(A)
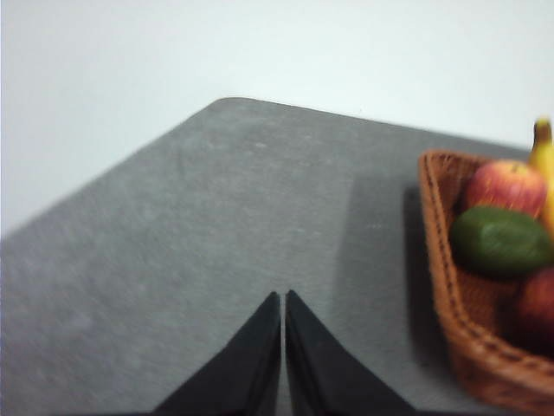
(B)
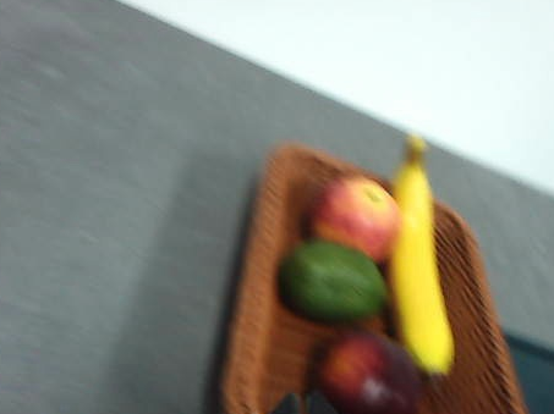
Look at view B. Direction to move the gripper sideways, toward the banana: right.
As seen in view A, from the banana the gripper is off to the left.
